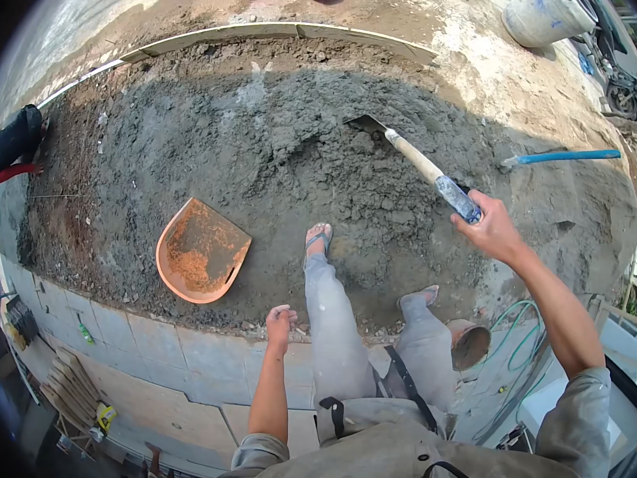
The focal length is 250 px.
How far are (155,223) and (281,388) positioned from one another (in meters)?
1.06

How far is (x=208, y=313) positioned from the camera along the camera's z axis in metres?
1.17

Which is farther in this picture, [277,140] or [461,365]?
[461,365]

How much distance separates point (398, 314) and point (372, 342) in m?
0.21

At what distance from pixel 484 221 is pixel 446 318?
1172 millimetres

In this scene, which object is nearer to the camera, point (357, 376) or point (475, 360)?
point (357, 376)

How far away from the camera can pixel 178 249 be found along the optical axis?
1065mm

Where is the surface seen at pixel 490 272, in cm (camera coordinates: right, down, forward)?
(102.4, 19.9, 119.6)

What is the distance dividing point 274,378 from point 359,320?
2.697ft

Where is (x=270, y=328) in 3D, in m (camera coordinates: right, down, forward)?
(-0.123, 0.221, 0.577)

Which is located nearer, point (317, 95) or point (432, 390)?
point (432, 390)

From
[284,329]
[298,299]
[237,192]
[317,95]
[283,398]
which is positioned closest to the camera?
[283,398]

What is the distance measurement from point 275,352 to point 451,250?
1.06 meters

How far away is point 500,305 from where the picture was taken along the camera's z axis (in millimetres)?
1278

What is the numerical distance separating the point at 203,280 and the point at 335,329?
2.672ft

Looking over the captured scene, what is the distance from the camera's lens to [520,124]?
925 mm

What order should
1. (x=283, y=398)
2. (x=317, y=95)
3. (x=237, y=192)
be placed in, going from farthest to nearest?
(x=237, y=192) → (x=317, y=95) → (x=283, y=398)

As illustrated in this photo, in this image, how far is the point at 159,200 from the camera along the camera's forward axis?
1.05 m

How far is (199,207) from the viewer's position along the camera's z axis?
1.05 metres

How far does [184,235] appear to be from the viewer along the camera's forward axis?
3.521 ft

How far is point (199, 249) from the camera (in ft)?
3.61

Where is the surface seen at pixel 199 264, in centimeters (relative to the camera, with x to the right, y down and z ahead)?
(-59.1, 12.5, 110.7)

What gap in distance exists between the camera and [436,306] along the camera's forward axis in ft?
3.96
